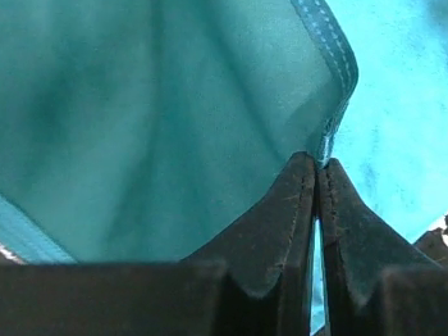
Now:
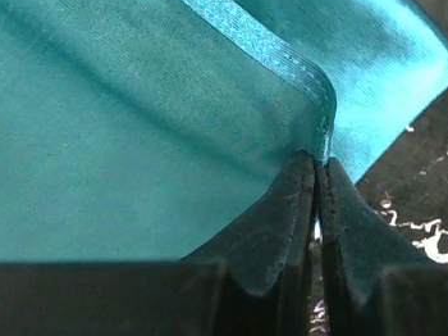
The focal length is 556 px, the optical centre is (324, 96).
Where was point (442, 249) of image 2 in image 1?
out of view
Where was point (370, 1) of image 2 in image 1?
out of view
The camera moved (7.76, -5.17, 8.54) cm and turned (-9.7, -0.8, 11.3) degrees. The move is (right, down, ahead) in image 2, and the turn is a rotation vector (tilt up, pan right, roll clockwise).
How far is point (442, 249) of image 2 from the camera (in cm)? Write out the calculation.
In image 1: out of view, so can't triangulate
Depth ≈ 25.9 cm
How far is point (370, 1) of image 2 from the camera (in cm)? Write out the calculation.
In image 1: out of view, so can't triangulate
Depth ≈ 18.1 cm
